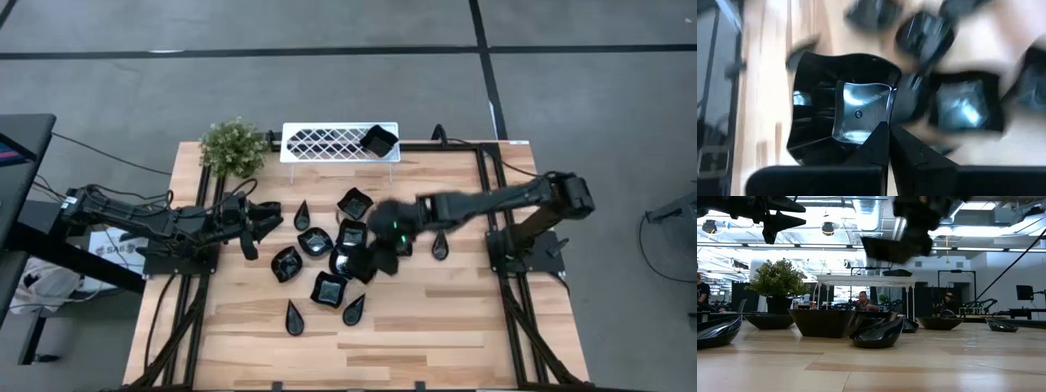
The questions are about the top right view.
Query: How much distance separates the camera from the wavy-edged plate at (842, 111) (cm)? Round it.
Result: 14
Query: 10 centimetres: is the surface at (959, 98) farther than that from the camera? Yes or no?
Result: yes
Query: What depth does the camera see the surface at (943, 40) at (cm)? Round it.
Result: 26
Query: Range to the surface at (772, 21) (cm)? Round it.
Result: 41
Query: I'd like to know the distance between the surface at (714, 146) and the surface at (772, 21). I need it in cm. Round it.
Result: 29
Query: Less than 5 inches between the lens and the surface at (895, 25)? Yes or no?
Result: no
